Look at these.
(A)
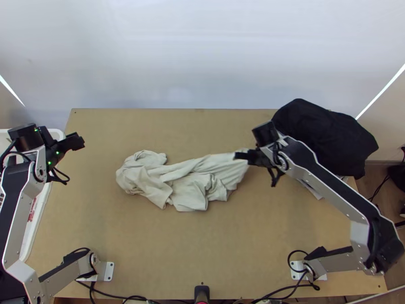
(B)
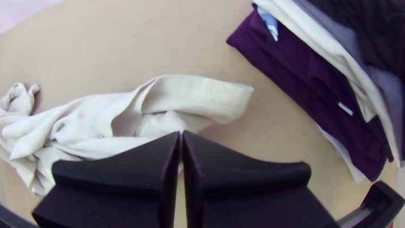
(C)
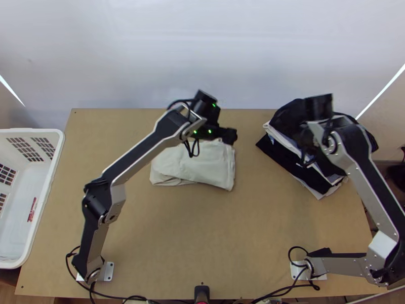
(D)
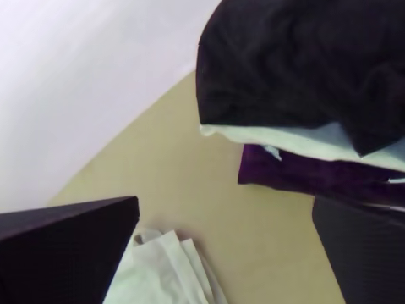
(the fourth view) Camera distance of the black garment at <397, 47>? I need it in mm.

132mm

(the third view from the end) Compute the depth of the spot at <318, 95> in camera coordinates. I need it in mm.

204mm

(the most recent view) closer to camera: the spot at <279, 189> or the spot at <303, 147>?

The spot at <303, 147>

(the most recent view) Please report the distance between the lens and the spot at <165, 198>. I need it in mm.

414mm

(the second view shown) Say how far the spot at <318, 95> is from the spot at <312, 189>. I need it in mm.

137mm

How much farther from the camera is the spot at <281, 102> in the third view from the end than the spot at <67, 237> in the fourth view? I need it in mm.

177mm

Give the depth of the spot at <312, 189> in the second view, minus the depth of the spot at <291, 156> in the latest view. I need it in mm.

-68mm

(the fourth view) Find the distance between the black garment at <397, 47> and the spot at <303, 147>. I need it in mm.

119mm

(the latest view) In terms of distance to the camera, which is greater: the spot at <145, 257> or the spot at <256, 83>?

The spot at <145, 257>

